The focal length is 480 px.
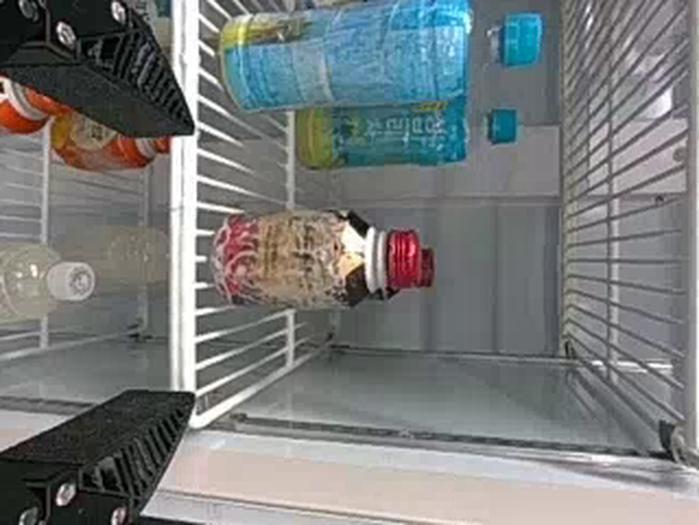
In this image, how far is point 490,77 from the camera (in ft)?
1.929

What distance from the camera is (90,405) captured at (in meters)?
0.356

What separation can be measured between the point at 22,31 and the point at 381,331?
0.547 meters

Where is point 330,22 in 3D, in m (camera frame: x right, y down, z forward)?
(-0.011, -0.150, 0.296)

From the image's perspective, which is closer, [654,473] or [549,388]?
[654,473]

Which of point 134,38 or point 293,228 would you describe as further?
point 293,228

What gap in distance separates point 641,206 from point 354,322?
1.223 ft

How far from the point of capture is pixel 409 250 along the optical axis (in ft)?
0.962

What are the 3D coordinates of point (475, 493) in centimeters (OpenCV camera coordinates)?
(6.4, 11.7, 23.7)

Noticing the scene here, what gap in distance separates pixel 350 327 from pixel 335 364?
0.367 feet

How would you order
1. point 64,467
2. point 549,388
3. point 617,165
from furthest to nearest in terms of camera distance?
point 617,165 → point 549,388 → point 64,467

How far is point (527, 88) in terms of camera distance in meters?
0.575

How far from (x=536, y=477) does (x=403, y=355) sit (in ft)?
1.056

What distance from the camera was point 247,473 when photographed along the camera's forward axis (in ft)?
0.886

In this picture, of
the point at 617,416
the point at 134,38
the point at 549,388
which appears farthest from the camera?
the point at 549,388

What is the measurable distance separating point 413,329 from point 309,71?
0.387 meters

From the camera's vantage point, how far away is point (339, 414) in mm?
341

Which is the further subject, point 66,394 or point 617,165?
point 617,165

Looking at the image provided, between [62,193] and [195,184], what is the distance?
413 millimetres

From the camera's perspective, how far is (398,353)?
58.3 centimetres

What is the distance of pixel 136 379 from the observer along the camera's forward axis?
0.440m

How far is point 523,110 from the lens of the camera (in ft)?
1.889

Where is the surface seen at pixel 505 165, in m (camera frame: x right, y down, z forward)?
(0.188, -0.117, 0.564)
